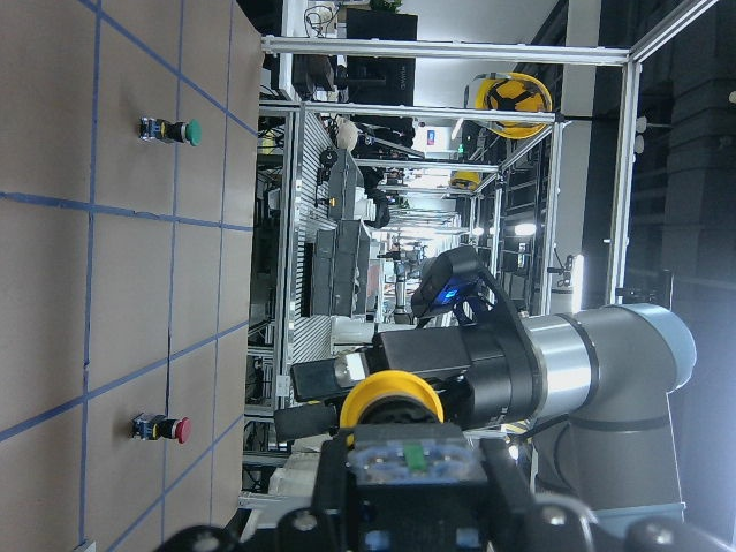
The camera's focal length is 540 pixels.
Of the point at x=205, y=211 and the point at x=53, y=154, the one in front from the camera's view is the point at x=53, y=154.
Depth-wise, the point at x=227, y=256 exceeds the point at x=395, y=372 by 94.6 centimetres.
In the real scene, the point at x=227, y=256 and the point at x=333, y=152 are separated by 107.3 centimetres, point to point.
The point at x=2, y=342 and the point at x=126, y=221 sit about 26.2 centimetres from each other.
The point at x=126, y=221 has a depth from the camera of 75.2 centimetres.
